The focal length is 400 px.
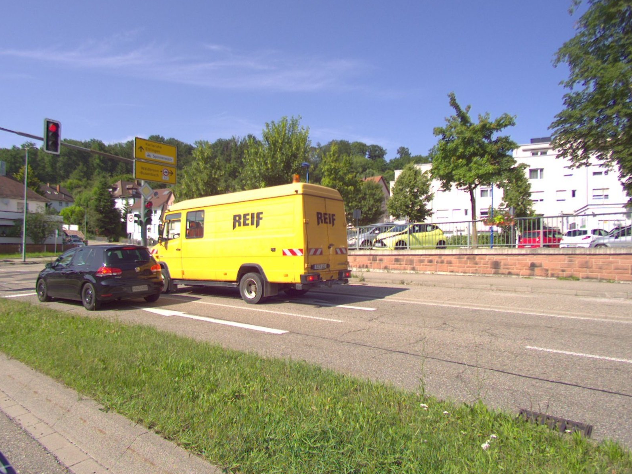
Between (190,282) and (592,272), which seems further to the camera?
(592,272)

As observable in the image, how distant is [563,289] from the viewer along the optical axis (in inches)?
426

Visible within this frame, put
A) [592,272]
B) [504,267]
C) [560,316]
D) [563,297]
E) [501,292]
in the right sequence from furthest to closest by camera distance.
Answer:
[504,267], [592,272], [501,292], [563,297], [560,316]

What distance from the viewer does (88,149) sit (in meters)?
16.7

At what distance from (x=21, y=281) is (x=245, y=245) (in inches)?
513

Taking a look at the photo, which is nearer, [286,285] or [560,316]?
[560,316]

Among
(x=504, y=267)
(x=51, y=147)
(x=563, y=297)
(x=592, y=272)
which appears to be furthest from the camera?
(x=51, y=147)

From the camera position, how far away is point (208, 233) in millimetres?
10386

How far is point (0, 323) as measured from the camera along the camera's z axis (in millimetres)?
6037

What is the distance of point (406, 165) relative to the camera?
134 feet

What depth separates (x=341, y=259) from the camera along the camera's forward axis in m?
9.90

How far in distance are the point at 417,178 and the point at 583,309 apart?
33.0 m

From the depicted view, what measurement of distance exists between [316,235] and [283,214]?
0.89 metres

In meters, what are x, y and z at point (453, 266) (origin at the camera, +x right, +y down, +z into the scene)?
(5.09, 1.05, 15.20)

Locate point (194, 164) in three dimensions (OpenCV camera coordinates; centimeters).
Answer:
(-999, -579, 3187)

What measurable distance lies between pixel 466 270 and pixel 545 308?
6.53 meters

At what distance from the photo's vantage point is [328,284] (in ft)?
30.9

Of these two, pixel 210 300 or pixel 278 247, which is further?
pixel 210 300

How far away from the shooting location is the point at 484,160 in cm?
1561

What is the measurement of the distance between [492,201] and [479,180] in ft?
137

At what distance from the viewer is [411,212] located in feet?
130

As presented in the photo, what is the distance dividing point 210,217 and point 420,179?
3254 centimetres

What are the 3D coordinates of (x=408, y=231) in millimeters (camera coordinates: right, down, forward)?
(3690, -206, 16346)
